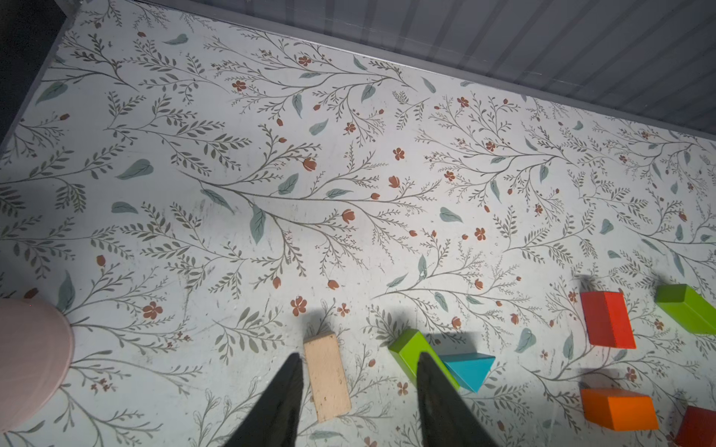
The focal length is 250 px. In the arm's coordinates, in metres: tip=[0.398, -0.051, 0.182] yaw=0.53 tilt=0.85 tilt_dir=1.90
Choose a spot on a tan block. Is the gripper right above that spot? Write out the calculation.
Tan block: at (327, 377)
Where the gripper would land: (324, 341)
Error right in the picture ≈ 0.004 m
Error up in the picture ≈ -0.027 m
Picture right, in the arm's axes = (cos(yaw), sin(yaw)) = (cos(0.53), sin(0.53)) = (0.863, 0.506)
Picture up, in the arm's axes = (-sin(yaw), cos(yaw)) = (-0.506, 0.863)
Move = error right · picture right + error up · picture up = 0.004 · (0.863, 0.506) + (-0.027) · (-0.506, 0.863) = (0.017, -0.021) m
New position = tip + move = (0.398, -0.051) + (0.017, -0.021) = (0.415, -0.072) m
Distance to move = √(0.017² + (-0.021)²) = 0.027 m
Lined up (within 0.02 m)? 0.027 ≥ 0.02, so no
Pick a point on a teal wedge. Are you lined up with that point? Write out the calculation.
Teal wedge: at (468, 369)
Where the gripper would land: (324, 341)
Error right in the picture ≈ 0.137 m
Error up in the picture ≈ -0.025 m
Picture right, in the arm's axes = (cos(yaw), sin(yaw)) = (cos(0.53), sin(0.53)) = (0.863, 0.506)
Picture up, in the arm's axes = (-sin(yaw), cos(yaw)) = (-0.506, 0.863)
Move = error right · picture right + error up · picture up = 0.137 · (0.863, 0.506) + (-0.025) · (-0.506, 0.863) = (0.131, 0.048) m
New position = tip + move = (0.398, -0.051) + (0.131, 0.048) = (0.529, -0.003) m
Distance to move = √(0.131² + 0.048²) = 0.140 m
Lined up (within 0.02 m)? 0.140 ≥ 0.02, so no
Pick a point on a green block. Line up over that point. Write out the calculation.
Green block: at (410, 348)
Where the gripper would land: (324, 341)
Error right in the picture ≈ 0.079 m
Error up in the picture ≈ -0.007 m
Picture right, in the arm's axes = (cos(yaw), sin(yaw)) = (cos(0.53), sin(0.53)) = (0.863, 0.506)
Picture up, in the arm's axes = (-sin(yaw), cos(yaw)) = (-0.506, 0.863)
Move = error right · picture right + error up · picture up = 0.079 · (0.863, 0.506) + (-0.007) · (-0.506, 0.863) = (0.072, 0.034) m
New position = tip + move = (0.398, -0.051) + (0.072, 0.034) = (0.470, -0.017) m
Distance to move = √(0.072² + 0.034²) = 0.080 m
Lined up before moving (within 0.02 m)? 0.080 ≥ 0.02, so no
